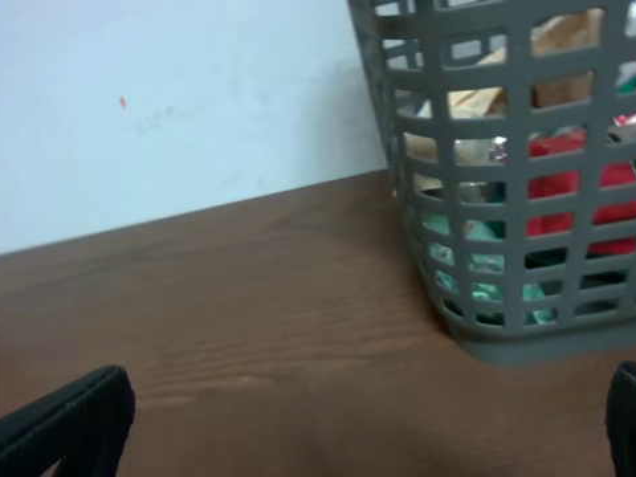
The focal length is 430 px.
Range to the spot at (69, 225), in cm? 63.7 centimeters.
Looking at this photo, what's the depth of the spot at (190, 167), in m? 0.605 meters.
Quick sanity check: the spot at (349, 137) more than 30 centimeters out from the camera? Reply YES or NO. YES.
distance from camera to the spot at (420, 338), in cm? 32.7 centimeters.
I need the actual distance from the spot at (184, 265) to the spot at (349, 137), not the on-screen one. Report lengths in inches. 10.9 inches.
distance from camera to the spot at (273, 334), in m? 0.367 meters.
